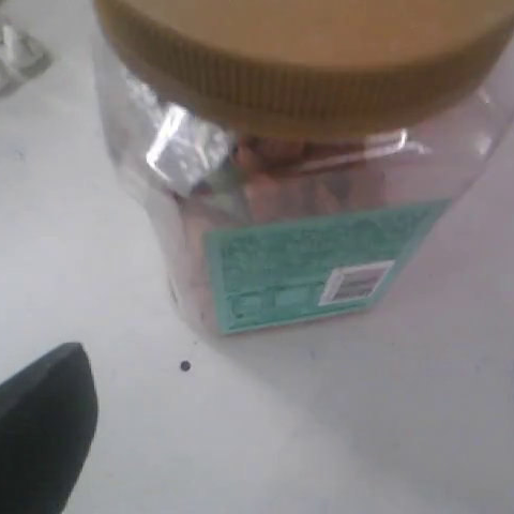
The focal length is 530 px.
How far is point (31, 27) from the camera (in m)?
0.290
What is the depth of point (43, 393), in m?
0.099
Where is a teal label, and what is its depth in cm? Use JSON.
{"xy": [311, 268], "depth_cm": 15.1}
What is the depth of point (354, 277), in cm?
16.4
